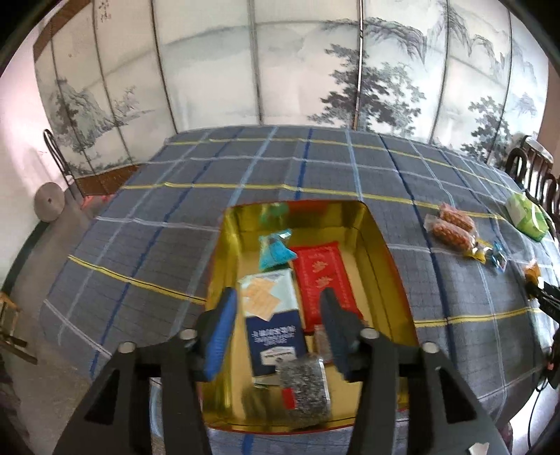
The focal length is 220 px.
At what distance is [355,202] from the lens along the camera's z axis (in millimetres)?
255

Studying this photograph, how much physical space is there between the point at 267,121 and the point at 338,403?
46.16 inches

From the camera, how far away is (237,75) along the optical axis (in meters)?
0.826

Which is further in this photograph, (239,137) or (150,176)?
(239,137)

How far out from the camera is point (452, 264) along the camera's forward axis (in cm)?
23.7

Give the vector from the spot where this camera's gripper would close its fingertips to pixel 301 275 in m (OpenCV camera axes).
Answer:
(0.025, 0.006, 0.099)

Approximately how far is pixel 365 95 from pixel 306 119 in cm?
33.1

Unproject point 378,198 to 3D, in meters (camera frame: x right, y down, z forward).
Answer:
(0.171, -0.068, 0.338)

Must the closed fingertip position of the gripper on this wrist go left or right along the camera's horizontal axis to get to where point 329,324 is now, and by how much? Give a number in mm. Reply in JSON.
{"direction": "right", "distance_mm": 23}

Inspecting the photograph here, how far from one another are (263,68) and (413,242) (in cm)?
101.4

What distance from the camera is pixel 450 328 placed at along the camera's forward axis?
0.581 feet

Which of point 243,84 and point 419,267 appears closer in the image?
point 419,267

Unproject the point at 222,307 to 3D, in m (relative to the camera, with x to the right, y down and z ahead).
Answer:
(-0.027, 0.033, 0.095)

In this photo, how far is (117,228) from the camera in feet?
1.053

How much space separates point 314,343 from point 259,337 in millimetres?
51

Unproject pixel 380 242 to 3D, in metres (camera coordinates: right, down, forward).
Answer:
(0.110, 0.005, 0.215)

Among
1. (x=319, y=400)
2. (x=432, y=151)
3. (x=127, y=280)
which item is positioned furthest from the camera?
(x=432, y=151)

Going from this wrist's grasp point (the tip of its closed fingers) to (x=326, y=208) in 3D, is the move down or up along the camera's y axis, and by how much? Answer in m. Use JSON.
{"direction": "up", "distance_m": 0.071}

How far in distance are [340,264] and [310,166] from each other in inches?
9.67

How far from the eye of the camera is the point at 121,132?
3.391 ft

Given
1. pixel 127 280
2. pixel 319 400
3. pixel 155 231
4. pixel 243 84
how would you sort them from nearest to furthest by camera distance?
pixel 319 400
pixel 127 280
pixel 155 231
pixel 243 84

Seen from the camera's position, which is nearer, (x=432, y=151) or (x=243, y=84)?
(x=432, y=151)

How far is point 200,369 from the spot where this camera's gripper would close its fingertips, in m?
0.074

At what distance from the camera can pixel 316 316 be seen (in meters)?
0.198

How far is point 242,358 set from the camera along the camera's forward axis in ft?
0.596

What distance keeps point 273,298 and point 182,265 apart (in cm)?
13.4

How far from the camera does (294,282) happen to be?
0.235 meters
